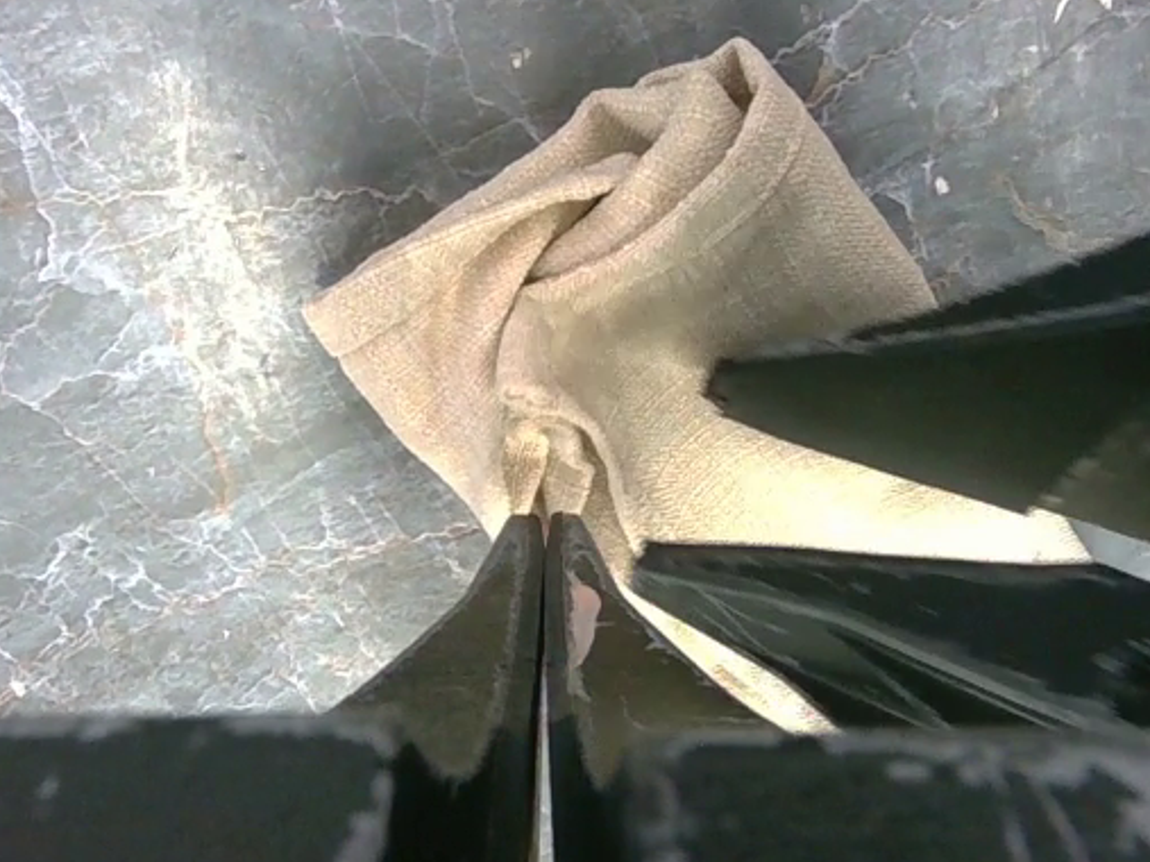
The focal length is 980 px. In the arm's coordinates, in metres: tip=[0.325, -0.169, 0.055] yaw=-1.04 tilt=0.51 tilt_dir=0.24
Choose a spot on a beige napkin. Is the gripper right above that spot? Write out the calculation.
Beige napkin: at (679, 239)
Going straight down, the gripper lands at: (533, 498)
Offset right in the picture ≈ 0.023 m
Offset up in the picture ≈ 0.042 m
Picture right, in the arm's axes = (cos(yaw), sin(yaw)) = (cos(-1.04), sin(-1.04)) = (0.506, -0.862)
Picture up, in the arm's axes = (-sin(yaw), cos(yaw)) = (0.862, 0.506)
Move = offset right × picture right + offset up × picture up = 0.023 × (0.506, -0.862) + 0.042 × (0.862, 0.506) = (0.048, 0.001) m
Target = tip + move = (0.325, -0.169) + (0.048, 0.001) = (0.373, -0.168) m
Length of the move = √(0.048² + 0.001²) = 0.048 m
Lined up (within 0.02 m)? 0.048 ≥ 0.02, so no
